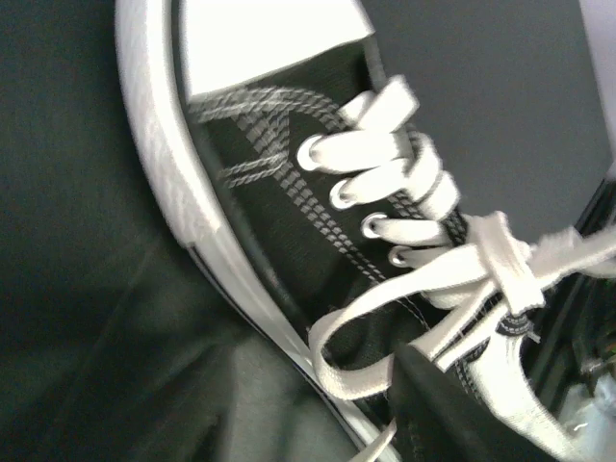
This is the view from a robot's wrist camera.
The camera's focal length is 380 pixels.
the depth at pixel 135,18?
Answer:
The z-distance from the camera to pixel 135,18 is 3.6 inches.
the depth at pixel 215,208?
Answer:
The z-distance from the camera to pixel 215,208 is 3.9 inches.
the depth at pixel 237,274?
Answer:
The z-distance from the camera to pixel 237,274 is 4.2 inches.
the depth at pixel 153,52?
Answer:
The z-distance from the camera to pixel 153,52 is 3.5 inches.
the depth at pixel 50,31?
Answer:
The z-distance from the camera to pixel 50,31 is 3.9 inches.
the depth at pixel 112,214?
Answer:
The z-distance from the camera to pixel 112,214 is 4.1 inches.
